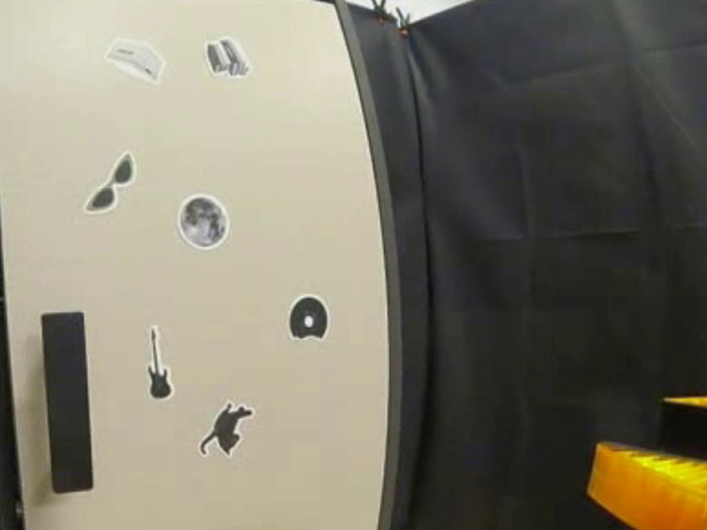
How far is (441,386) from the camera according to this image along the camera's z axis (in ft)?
4.213

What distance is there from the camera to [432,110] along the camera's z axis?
134.4 cm

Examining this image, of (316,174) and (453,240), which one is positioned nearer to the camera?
(316,174)

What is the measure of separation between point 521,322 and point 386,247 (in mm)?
916

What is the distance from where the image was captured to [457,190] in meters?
1.338

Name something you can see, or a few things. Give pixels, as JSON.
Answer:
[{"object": "black handle", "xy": [70, 402]}]

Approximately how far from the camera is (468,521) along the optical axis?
1317mm

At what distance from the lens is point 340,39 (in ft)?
1.907

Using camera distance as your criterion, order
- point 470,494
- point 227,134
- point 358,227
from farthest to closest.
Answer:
point 470,494 > point 358,227 > point 227,134

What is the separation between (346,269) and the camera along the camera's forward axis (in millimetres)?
538

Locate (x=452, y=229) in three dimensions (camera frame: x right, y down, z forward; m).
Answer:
(0.229, -0.088, 1.319)

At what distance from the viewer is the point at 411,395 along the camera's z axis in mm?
1252

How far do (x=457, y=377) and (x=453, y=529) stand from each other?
0.416 meters

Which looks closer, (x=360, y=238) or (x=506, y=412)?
(x=360, y=238)

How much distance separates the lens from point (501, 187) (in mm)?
1388

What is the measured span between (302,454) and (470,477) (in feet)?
3.159

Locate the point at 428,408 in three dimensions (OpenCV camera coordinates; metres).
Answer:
(0.187, 0.342, 1.275)

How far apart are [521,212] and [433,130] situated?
0.304 m
